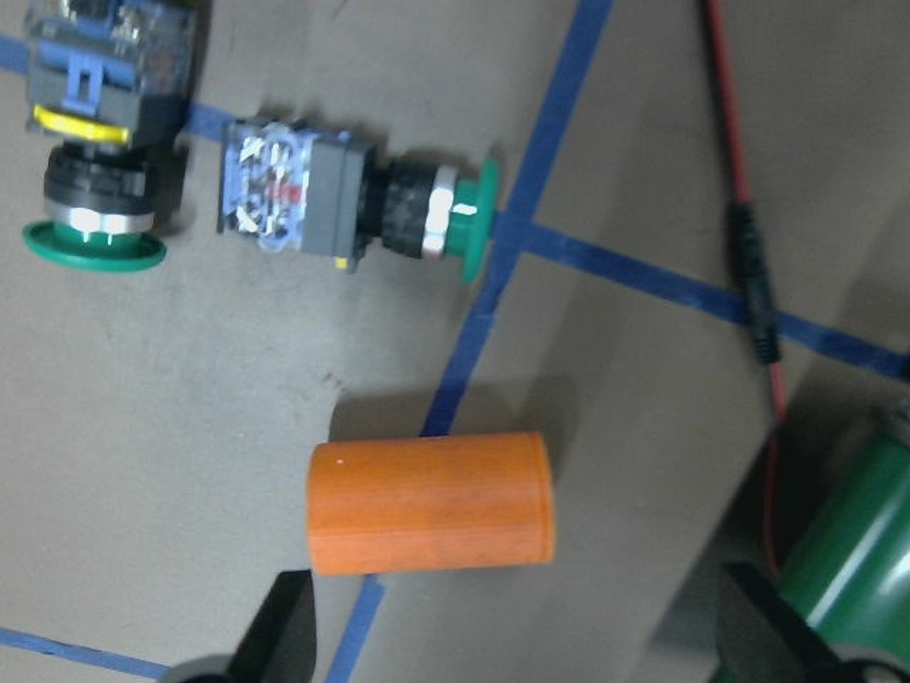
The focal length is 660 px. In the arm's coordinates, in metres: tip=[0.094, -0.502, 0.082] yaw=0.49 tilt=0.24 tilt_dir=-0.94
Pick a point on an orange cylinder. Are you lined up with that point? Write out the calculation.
Orange cylinder: pixel (447, 501)
Going straight down, the gripper lands at: (488, 439)
Error right in the picture ≈ -0.015 m
Error up in the picture ≈ -0.015 m
Picture right, in the arm's axes = (cos(yaw), sin(yaw)) = (cos(0.49), sin(0.49)) = (0.882, 0.471)
Picture up, in the arm's axes = (-sin(yaw), cos(yaw)) = (-0.471, 0.882)
Move = error right × picture right + error up × picture up = -0.015 × (0.882, 0.471) + (-0.015) × (-0.471, 0.882) = (-0.006, -0.020) m
Goal = tip + move = (0.094, -0.502) + (-0.006, -0.020) = (0.088, -0.522) m
Length of the move = √((-0.006)² + (-0.020)²) = 0.021 m
Lined up (within 0.02 m)? 0.021 ≥ 0.02, so no
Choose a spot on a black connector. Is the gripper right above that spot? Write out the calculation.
Black connector: pixel (747, 255)
Going straight down, the gripper lands at: (488, 439)
Error right in the picture ≈ 0.089 m
Error up in the picture ≈ 0.058 m
Picture right, in the arm's axes = (cos(yaw), sin(yaw)) = (cos(0.49), sin(0.49)) = (0.882, 0.471)
Picture up, in the arm's axes = (-sin(yaw), cos(yaw)) = (-0.471, 0.882)
Move = error right × picture right + error up × picture up = 0.089 × (0.882, 0.471) + 0.058 × (-0.471, 0.882) = (0.051, 0.093) m
Goal = tip + move = (0.094, -0.502) + (0.051, 0.093) = (0.145, -0.409) m
Length of the move = √(0.051² + 0.093²) = 0.106 m
Lined up (within 0.02 m)? 0.106 ≥ 0.02, so no
